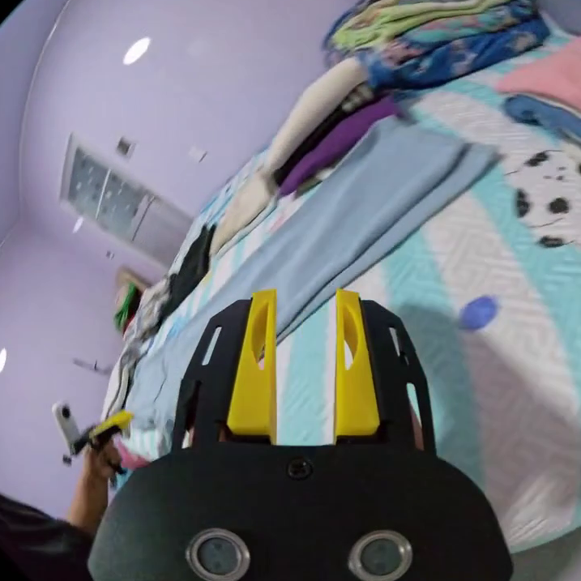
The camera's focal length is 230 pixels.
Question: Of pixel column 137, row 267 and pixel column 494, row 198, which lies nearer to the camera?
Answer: The nearer one is pixel column 494, row 198.

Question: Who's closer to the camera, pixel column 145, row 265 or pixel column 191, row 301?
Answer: Pixel column 191, row 301 is nearer.

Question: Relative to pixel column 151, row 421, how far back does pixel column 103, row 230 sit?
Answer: About 134.9 cm.

